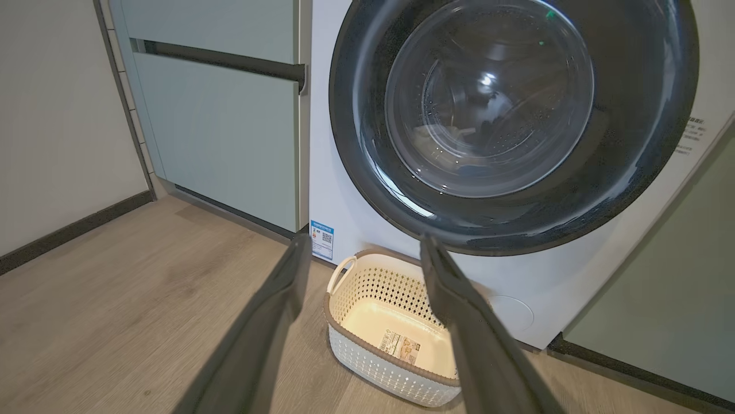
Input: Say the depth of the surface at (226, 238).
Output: The depth at the surface at (226, 238) is 82.6 centimetres.
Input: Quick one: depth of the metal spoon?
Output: I'd need a view that shows the metal spoon, and this one doesn't.
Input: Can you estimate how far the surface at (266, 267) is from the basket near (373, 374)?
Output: The segment joining the basket near (373, 374) and the surface at (266, 267) has a length of 41.2 centimetres.
